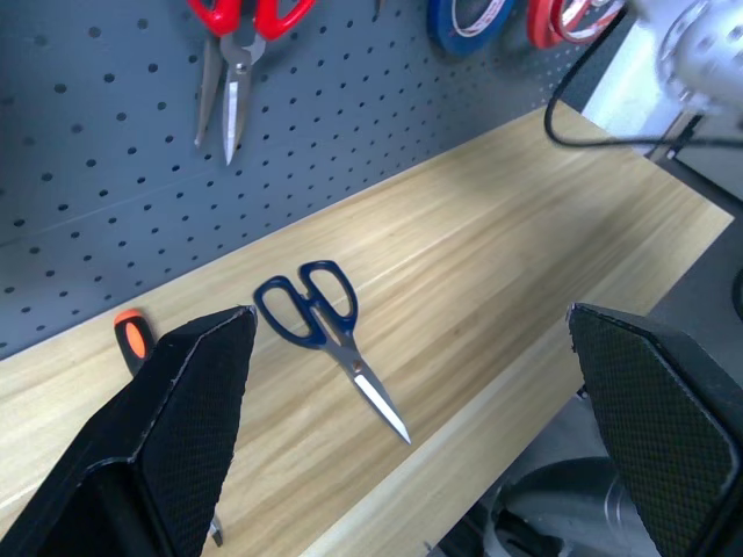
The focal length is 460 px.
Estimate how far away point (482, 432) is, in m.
0.348
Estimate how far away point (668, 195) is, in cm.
56.6
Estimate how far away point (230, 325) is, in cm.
9.0
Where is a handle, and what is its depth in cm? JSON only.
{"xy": [135, 337], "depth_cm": 34.2}
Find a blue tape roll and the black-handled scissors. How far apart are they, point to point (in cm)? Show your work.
Blue tape roll: pixel (460, 41), depth ~ 40.2 cm
Black-handled scissors: pixel (318, 339), depth ~ 37.0 cm
Offset across the image ~ 28.7 cm
Depth offset = 40.2 - 37.0 = 3.2 cm
Distance = sqrt(offset across the image**2 + depth offset**2) = sqrt(28.7**2 + 3.2**2) = 28.9 cm
